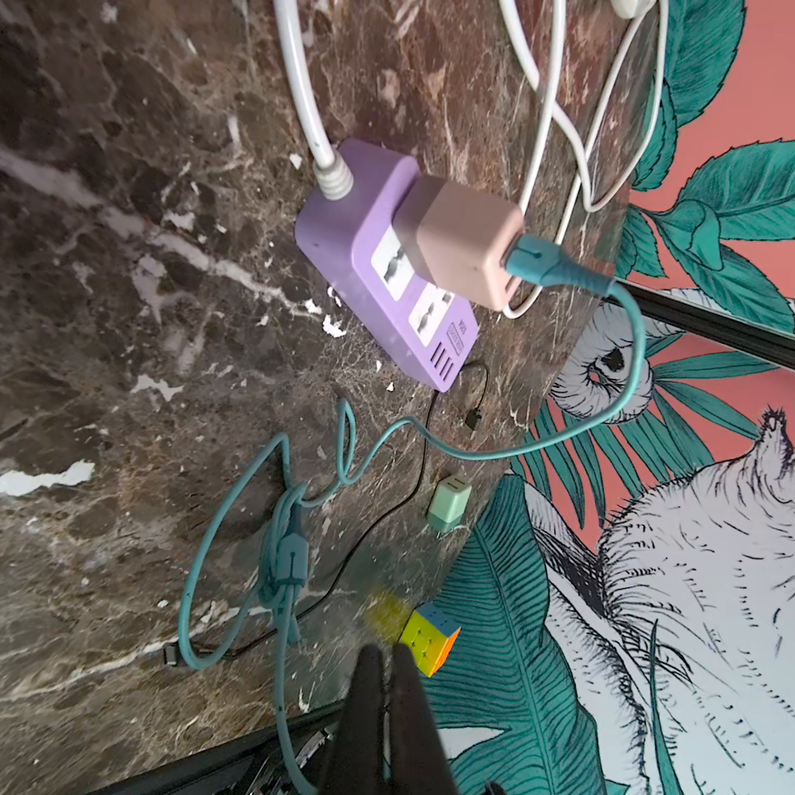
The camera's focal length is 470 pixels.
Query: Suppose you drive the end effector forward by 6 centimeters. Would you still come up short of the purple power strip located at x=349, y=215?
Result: yes
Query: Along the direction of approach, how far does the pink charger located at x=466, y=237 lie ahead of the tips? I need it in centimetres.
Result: around 11.6 centimeters
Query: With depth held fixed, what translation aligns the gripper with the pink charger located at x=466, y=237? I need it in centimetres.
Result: right by 3.0 centimeters; up by 6.2 centimeters
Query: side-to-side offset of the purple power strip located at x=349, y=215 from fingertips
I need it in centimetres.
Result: left by 1.3 centimeters
